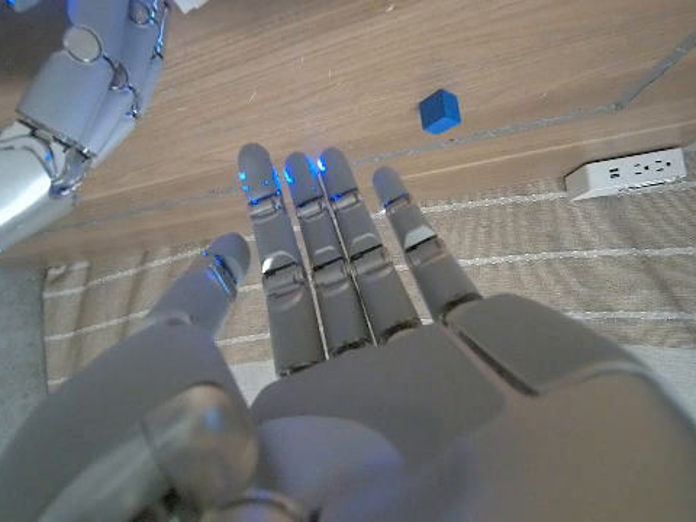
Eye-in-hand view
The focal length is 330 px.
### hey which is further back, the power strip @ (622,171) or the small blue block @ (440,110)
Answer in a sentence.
Of the power strip @ (622,171) and the small blue block @ (440,110), the one with the larger depth is the power strip.

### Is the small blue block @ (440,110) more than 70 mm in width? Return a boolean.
False

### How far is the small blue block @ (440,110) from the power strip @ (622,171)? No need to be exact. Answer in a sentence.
The real-world distance between the small blue block @ (440,110) and the power strip @ (622,171) is approximately 43 cm.

